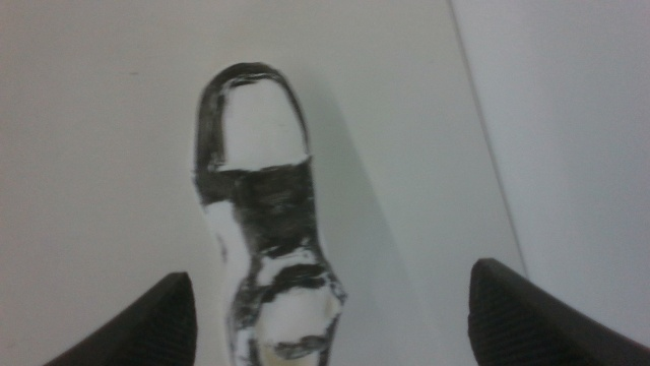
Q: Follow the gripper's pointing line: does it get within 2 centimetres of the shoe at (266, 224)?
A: no
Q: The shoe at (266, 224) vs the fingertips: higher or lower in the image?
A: higher
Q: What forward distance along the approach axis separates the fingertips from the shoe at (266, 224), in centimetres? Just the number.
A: 7.1
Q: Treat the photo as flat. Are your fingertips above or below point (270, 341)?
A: above
